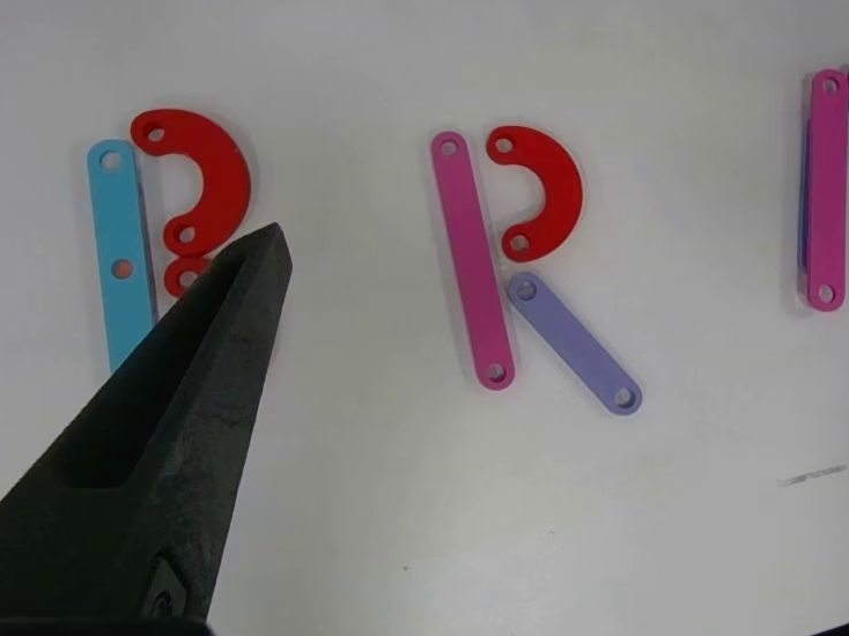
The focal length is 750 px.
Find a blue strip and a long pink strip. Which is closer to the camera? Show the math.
Blue strip: pixel (122, 245), depth: about 33.6 cm
Long pink strip: pixel (826, 147), depth: about 39.3 cm
Comparison: 33.6 < 39.3
Answer: blue strip
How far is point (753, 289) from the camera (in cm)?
38.7
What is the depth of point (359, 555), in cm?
34.2
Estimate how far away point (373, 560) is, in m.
0.343
